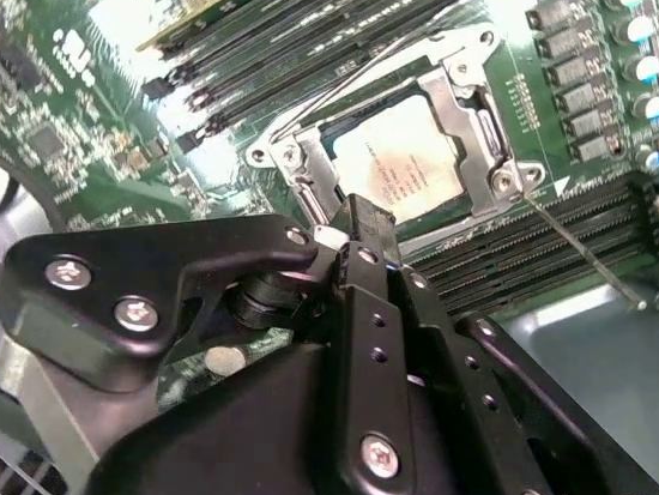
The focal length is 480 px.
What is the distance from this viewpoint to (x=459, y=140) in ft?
0.588

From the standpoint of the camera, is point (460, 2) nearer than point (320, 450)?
No

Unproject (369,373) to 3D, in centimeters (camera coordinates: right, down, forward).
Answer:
(0.7, 2.1, 7.9)

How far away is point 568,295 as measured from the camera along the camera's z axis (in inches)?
8.53

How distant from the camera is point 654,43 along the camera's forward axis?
0.168 m

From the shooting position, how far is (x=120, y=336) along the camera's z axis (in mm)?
67

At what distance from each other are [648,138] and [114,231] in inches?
7.70

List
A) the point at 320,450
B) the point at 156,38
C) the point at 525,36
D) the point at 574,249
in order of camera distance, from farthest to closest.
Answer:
the point at 574,249, the point at 525,36, the point at 156,38, the point at 320,450

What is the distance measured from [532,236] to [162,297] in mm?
170

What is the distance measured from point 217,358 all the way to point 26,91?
0.141m

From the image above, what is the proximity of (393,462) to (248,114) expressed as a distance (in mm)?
149

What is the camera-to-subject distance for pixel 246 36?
0.170 meters

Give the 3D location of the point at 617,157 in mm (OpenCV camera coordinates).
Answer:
(115, -36, 188)

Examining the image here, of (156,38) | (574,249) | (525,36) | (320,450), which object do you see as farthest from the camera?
(574,249)

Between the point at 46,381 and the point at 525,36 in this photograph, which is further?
the point at 525,36

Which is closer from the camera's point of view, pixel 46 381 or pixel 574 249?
pixel 46 381

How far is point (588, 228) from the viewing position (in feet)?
0.654

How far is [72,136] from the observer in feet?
0.628

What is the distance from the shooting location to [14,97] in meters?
0.185

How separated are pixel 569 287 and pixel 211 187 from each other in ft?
0.540

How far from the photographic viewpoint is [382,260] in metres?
0.130

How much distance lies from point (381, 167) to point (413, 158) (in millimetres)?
13

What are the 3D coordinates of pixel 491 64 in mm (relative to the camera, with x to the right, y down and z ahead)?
(60, -67, 173)
